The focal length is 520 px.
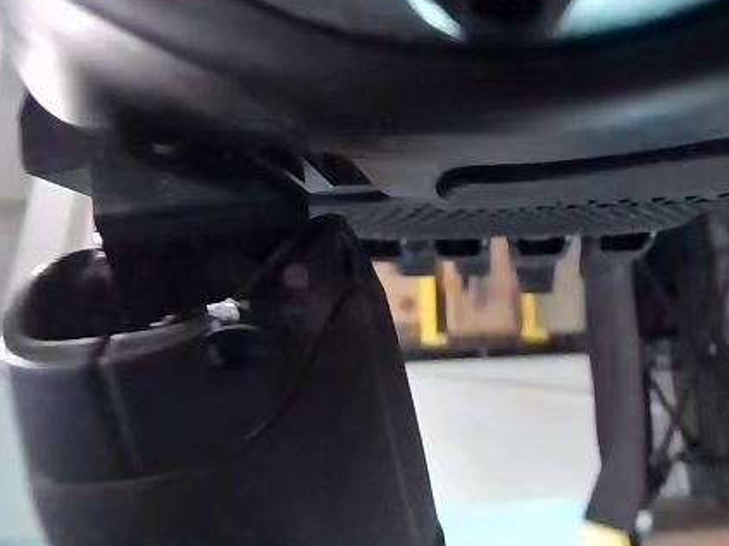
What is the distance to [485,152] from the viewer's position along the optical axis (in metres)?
0.067

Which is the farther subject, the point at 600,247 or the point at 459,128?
the point at 600,247

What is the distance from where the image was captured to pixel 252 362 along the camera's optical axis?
0.058 m

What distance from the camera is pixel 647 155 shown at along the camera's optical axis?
0.065 m

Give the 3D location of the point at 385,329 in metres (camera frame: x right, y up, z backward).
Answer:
(0.004, -0.009, -0.086)

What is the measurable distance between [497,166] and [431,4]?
0.075ft

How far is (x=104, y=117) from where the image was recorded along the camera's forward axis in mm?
71

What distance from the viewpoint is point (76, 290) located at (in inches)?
3.18

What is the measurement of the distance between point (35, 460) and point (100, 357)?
0.025 m

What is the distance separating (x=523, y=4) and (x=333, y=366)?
0.155 feet

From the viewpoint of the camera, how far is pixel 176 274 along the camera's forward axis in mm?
73

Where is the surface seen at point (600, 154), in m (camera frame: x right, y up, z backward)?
(0.030, 0.015, -0.064)

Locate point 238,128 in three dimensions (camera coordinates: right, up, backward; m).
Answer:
(-0.015, 0.018, -0.069)

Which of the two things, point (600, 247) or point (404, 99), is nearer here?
point (404, 99)

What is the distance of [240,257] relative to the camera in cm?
7.2

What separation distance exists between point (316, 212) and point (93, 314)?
0.113 ft

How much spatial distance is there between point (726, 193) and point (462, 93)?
0.153 ft

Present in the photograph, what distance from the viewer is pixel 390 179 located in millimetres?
76

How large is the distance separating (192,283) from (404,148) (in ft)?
0.106

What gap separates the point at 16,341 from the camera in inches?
2.81

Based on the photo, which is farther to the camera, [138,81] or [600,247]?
[600,247]
